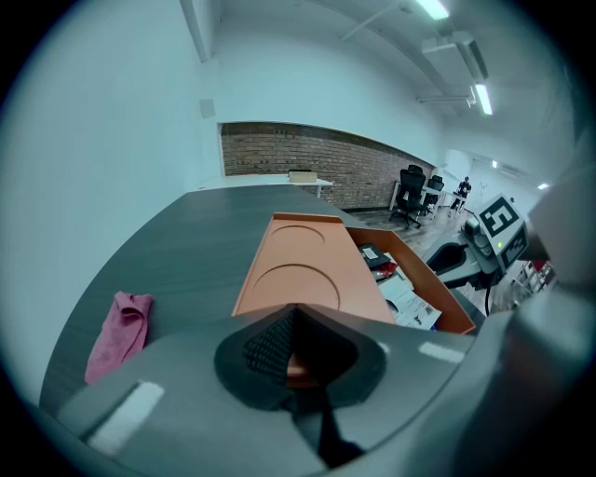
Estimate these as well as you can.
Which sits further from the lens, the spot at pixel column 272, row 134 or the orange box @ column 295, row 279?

the spot at pixel column 272, row 134

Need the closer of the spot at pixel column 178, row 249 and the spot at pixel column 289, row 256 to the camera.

the spot at pixel column 289, row 256

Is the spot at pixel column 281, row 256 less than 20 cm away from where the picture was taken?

yes

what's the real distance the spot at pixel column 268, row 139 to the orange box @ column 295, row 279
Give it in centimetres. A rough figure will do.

~192 cm

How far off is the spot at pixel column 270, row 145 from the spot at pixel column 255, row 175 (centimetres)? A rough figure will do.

~52 cm

